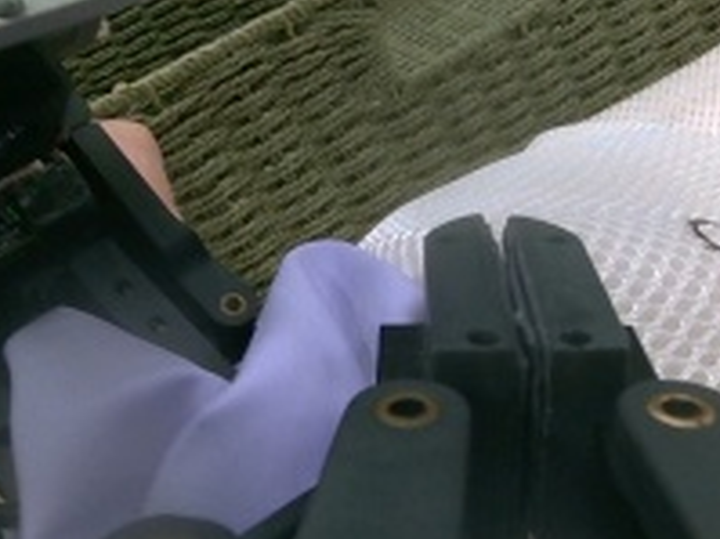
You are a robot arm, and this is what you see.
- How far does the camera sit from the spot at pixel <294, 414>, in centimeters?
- about 9.5 centimeters
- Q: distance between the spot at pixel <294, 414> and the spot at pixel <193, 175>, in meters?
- about 0.216 meters
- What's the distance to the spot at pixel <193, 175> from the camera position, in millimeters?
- about 298 millimeters
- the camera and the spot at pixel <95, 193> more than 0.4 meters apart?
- no
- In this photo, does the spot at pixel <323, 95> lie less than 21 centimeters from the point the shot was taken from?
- no
